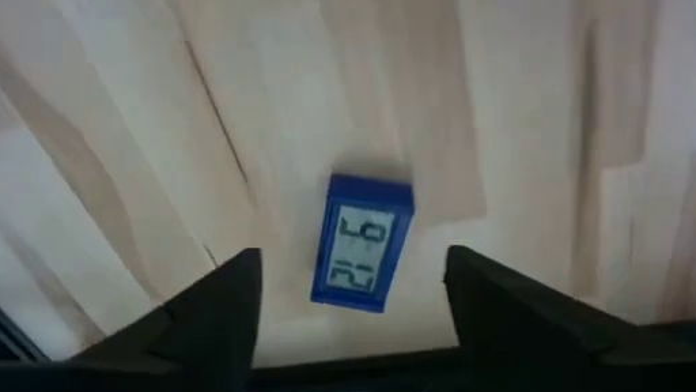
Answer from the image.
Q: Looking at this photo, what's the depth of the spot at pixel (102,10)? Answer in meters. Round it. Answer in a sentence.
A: The spot at pixel (102,10) appears at a camera distance of 0.16 m.
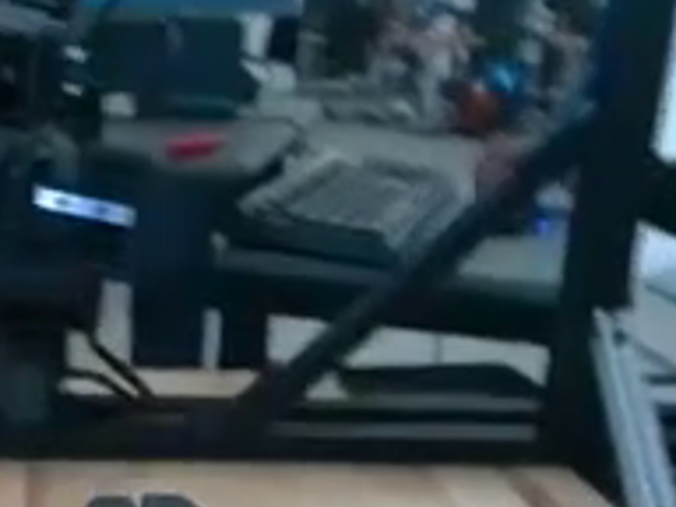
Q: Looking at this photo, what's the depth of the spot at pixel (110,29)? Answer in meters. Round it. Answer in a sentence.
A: The spot at pixel (110,29) appears at a camera distance of 1.26 m.
